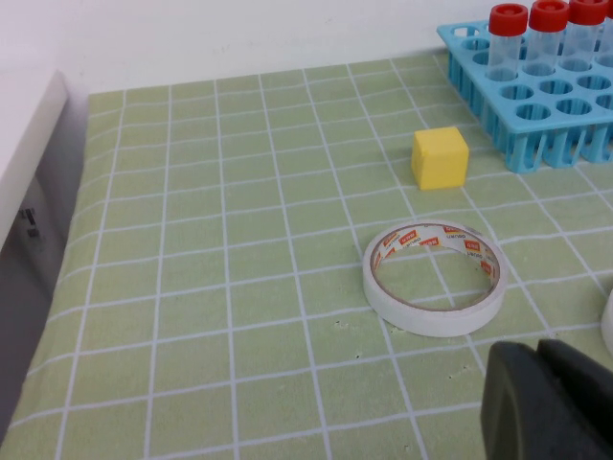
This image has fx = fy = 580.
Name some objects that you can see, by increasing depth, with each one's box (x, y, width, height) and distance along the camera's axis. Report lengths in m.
- white tape roll: [363, 220, 145, 117]; 0.366 m
- blue test tube rack: [438, 21, 175, 152]; 0.456 m
- yellow cube: [411, 127, 57, 63]; 0.464 m
- red capped tube: [487, 3, 42, 78]; 0.475 m
- red capped tube: [523, 0, 47, 76]; 0.477 m
- red capped tube: [559, 0, 50, 72]; 0.477 m

